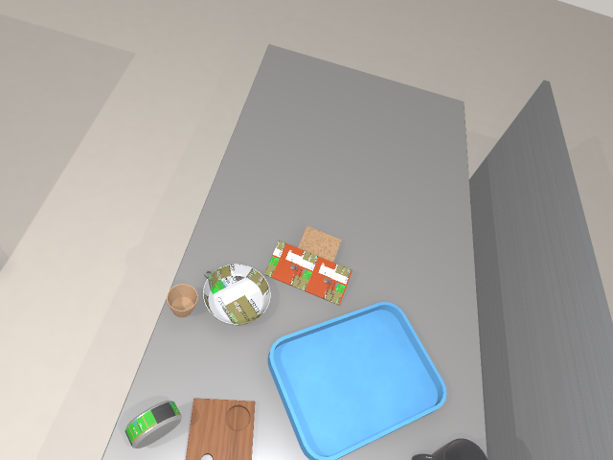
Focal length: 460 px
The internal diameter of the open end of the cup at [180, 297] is 5.5 centimeters.
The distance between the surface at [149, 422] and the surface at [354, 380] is 38.9 centimeters.
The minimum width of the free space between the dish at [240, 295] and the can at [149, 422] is 17.1 centimeters.
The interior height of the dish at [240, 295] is 2.9 centimeters.
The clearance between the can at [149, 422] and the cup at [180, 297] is 16.4 centimeters.
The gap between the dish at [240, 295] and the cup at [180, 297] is 1.3 centimeters.
